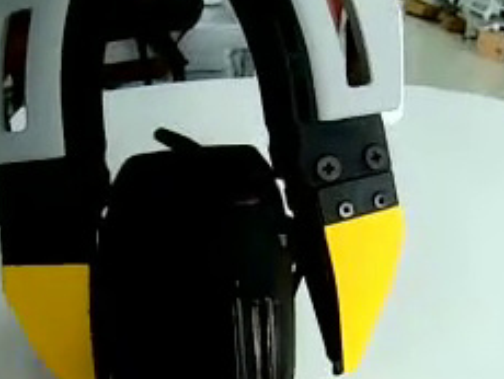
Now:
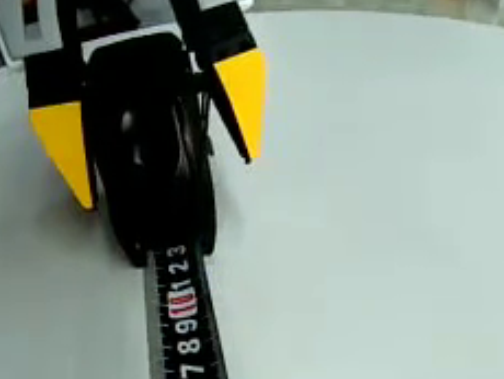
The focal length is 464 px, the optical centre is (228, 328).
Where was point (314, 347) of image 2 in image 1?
out of view
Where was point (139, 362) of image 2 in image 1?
out of view
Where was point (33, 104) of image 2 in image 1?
[17, 263]
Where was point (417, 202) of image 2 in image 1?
out of view
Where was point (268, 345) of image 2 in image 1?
out of view
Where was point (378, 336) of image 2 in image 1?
out of view
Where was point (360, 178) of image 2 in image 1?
out of view
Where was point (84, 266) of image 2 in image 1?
out of view
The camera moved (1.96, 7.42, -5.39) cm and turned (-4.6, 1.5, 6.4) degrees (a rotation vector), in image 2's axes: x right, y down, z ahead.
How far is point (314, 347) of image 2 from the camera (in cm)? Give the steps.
Match in image 1: out of view, so can't triangulate
Depth by eye ≈ 16.5 cm
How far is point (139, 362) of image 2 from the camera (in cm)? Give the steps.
Match in image 1: out of view, so can't triangulate
Depth by eye ≈ 16.8 cm
